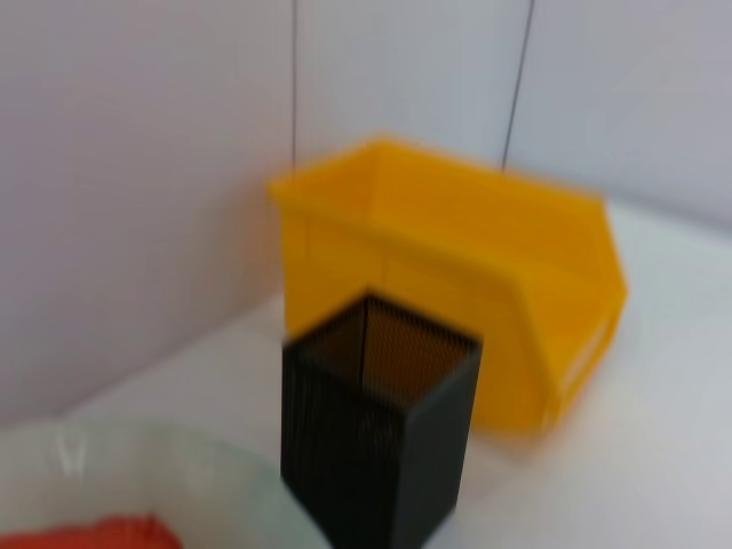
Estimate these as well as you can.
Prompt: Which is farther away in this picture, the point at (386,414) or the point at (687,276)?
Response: The point at (687,276).

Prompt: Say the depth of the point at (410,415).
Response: 29.1 cm.

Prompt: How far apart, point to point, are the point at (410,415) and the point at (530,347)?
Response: 12.6 cm.

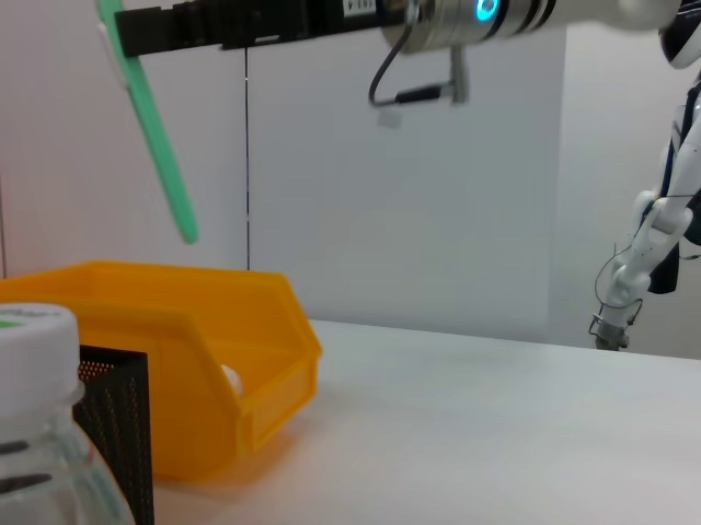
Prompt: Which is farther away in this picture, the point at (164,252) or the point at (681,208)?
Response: The point at (681,208).

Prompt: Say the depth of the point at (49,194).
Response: 58.2 cm.

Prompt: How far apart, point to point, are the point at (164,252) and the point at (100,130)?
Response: 16.2 cm.

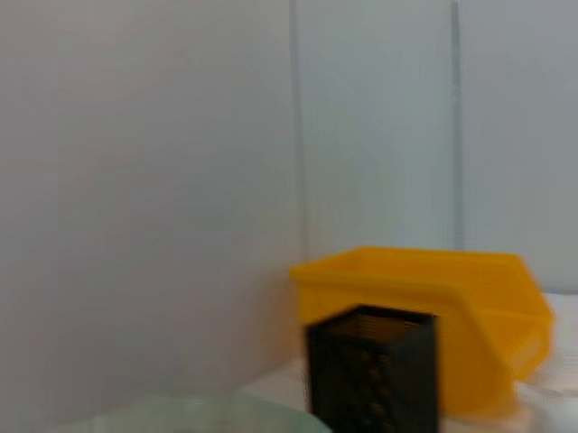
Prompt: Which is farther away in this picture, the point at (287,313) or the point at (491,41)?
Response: The point at (491,41).

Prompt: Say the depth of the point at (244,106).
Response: 55.9 cm.

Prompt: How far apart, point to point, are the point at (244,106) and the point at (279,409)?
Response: 30.0 cm.

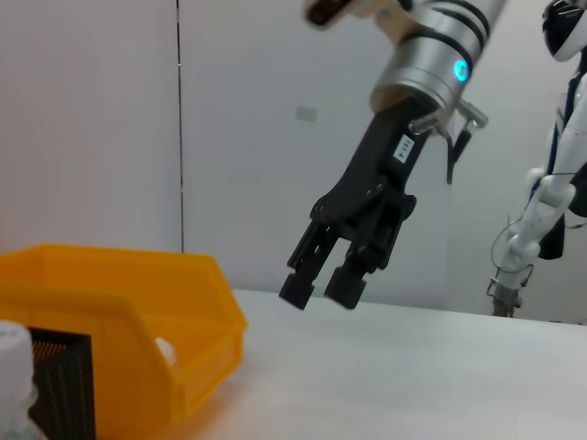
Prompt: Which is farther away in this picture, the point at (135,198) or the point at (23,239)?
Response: The point at (135,198).

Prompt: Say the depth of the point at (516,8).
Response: 233.9 cm.

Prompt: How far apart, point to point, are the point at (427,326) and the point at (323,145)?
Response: 29.0 cm.

